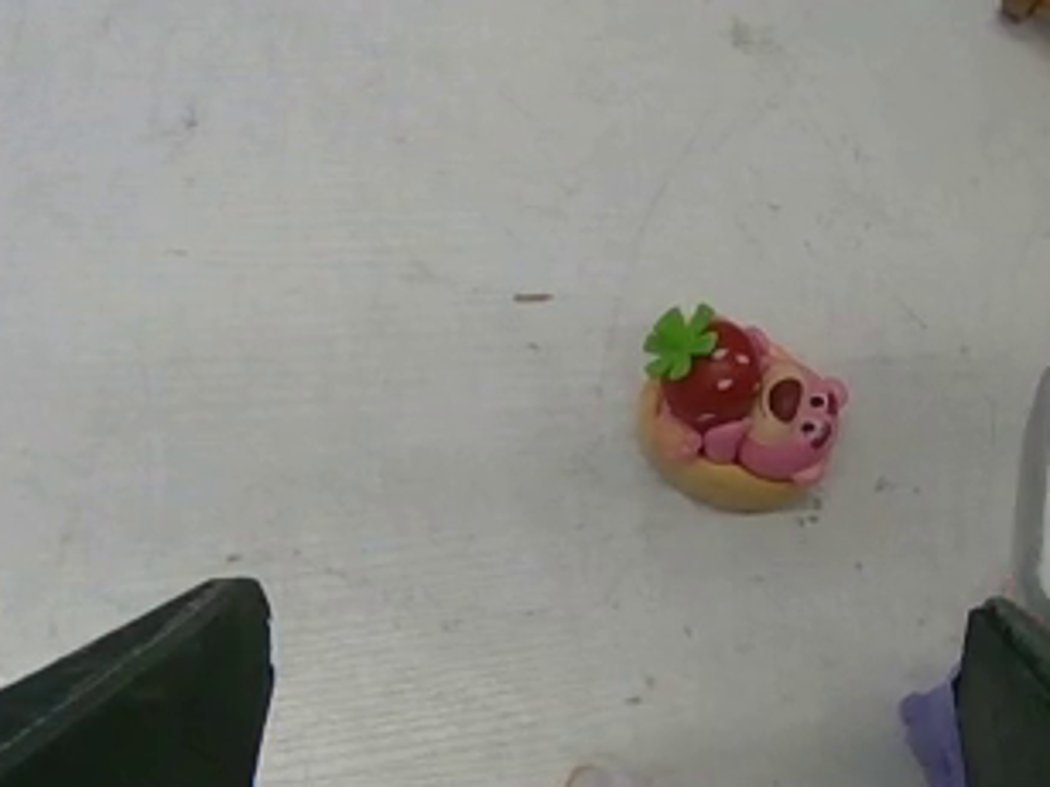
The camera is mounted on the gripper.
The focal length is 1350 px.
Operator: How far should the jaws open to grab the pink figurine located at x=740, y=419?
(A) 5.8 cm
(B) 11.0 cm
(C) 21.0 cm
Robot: A
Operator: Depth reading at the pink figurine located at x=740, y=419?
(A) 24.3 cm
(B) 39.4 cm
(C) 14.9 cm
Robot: B
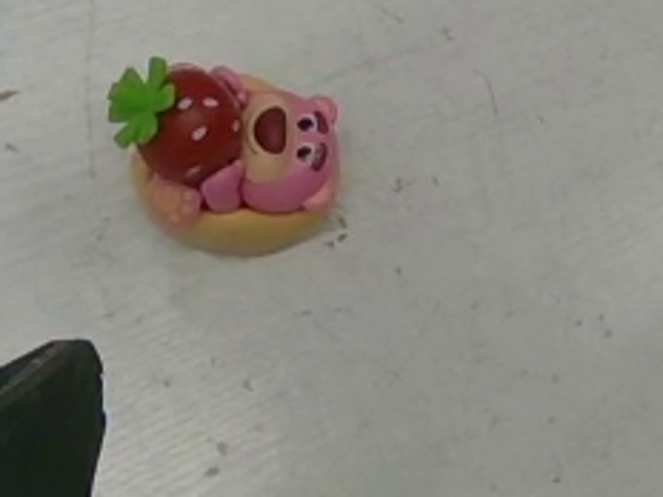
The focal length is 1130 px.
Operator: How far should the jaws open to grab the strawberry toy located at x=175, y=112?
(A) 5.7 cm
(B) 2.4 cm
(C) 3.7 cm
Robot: C
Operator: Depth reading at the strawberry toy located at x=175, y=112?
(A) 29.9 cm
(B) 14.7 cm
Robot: A
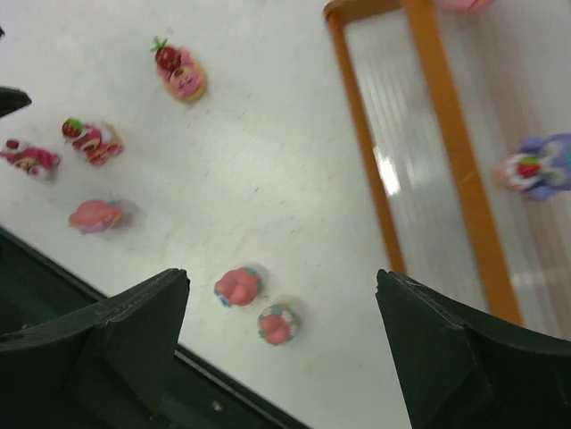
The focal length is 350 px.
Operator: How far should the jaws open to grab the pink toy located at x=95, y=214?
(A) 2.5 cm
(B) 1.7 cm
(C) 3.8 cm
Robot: C
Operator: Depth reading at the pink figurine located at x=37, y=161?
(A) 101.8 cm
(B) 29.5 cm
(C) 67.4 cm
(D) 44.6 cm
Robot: D
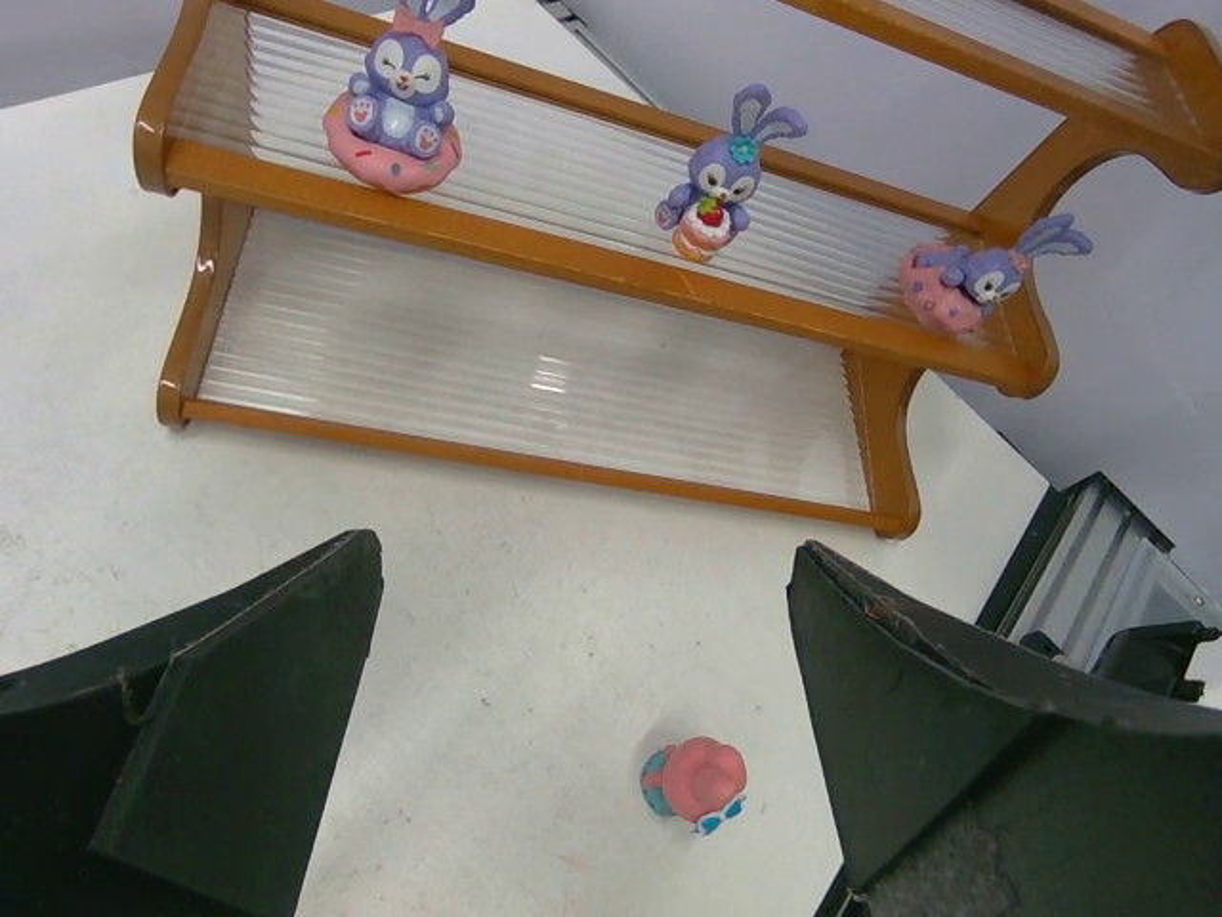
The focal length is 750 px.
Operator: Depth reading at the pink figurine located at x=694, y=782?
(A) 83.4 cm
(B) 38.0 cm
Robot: B
